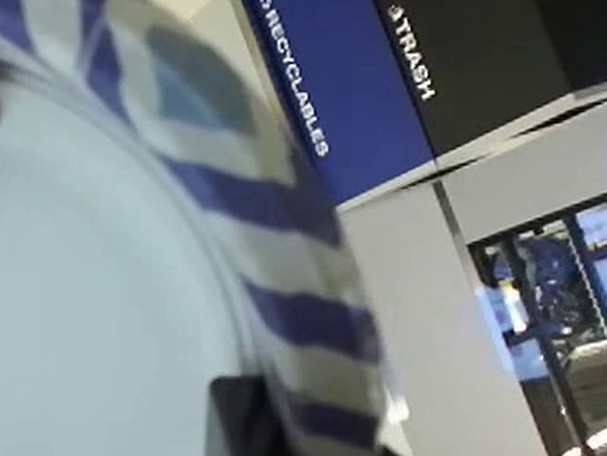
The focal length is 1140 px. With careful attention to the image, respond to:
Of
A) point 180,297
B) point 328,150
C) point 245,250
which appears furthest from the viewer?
point 328,150

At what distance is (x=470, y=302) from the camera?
10.546 ft

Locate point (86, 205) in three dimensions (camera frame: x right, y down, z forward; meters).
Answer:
(-0.035, -0.004, 0.183)

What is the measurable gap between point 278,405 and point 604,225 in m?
4.29

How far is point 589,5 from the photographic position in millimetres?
2304

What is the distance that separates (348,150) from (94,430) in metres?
2.51

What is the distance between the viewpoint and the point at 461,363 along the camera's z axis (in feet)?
10.47

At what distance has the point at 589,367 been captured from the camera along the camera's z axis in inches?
167.06

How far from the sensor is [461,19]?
7.773 ft

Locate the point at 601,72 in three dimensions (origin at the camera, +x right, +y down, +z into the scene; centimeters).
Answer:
(52.0, -27.3, 227.3)

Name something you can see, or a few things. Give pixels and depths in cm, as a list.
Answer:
- white plate [21,317]: 19.4 cm

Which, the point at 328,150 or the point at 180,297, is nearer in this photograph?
the point at 180,297

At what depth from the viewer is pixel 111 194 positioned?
180 millimetres

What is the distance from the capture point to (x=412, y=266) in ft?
10.26

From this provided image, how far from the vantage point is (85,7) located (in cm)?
13.0

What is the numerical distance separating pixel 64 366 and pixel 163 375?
2.0cm

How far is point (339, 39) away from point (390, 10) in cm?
16.5
